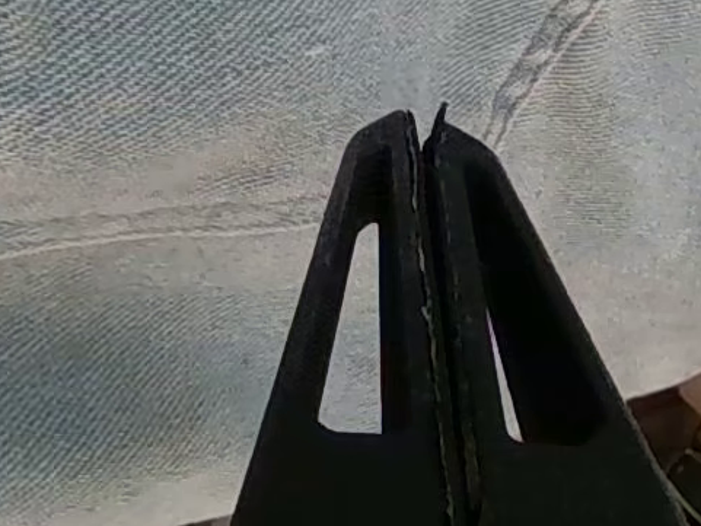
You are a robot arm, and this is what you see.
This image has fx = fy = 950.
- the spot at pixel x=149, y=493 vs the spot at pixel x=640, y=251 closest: The spot at pixel x=149, y=493.
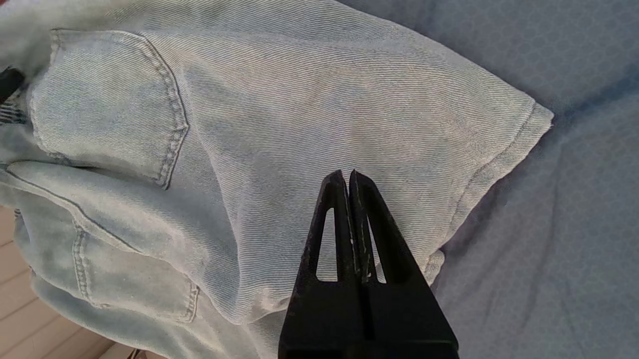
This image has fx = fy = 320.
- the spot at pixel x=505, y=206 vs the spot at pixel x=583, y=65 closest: The spot at pixel x=583, y=65.
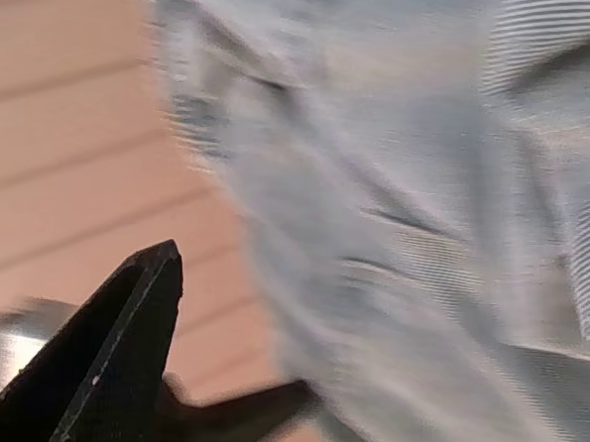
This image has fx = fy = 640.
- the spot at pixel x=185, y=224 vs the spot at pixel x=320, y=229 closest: The spot at pixel x=320, y=229.
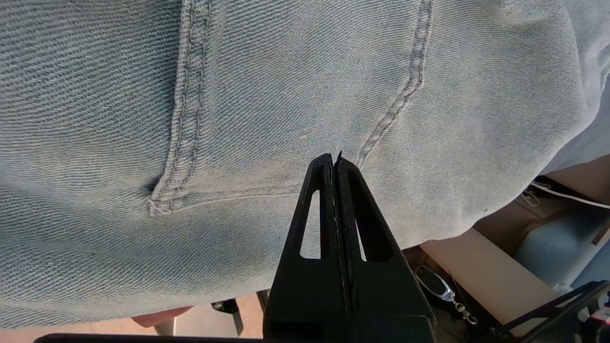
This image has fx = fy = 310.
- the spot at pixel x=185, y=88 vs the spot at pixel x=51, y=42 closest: The spot at pixel x=51, y=42.
